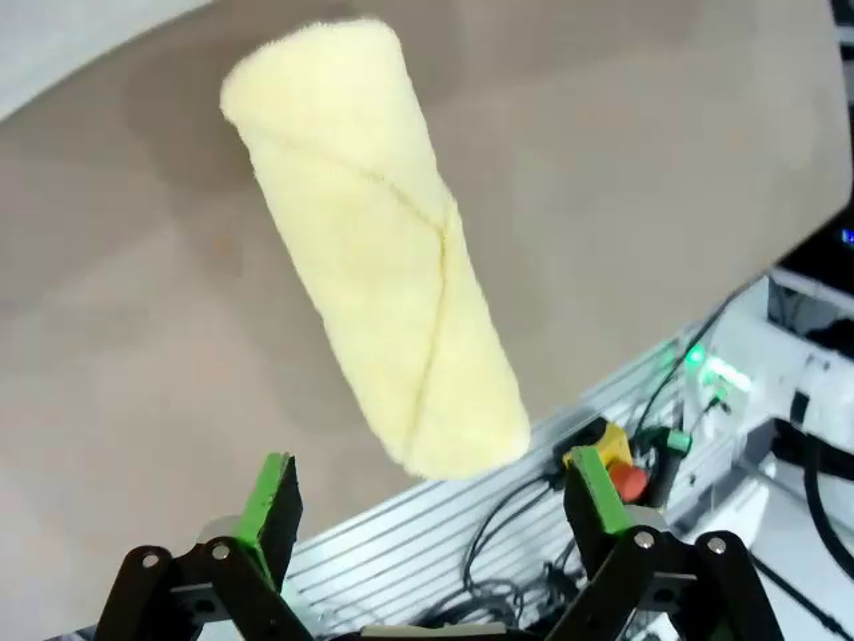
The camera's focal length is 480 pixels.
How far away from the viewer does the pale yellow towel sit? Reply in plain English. The distance between the camera and the pale yellow towel comes out to 20.8 cm.
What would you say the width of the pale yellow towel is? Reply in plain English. In reality, the pale yellow towel is 7.4 cm wide.
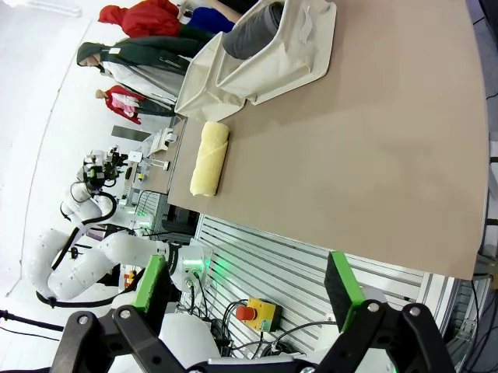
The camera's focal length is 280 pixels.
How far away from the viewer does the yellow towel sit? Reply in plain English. The distance between the camera and the yellow towel comes out to 78.5 cm.
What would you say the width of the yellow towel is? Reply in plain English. In reality, the yellow towel is 7.8 cm wide.
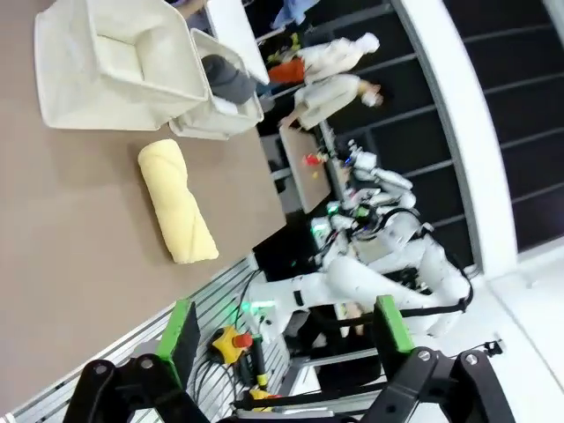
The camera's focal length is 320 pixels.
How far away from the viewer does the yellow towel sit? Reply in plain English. The distance between the camera and the yellow towel comes out to 50.8 cm.
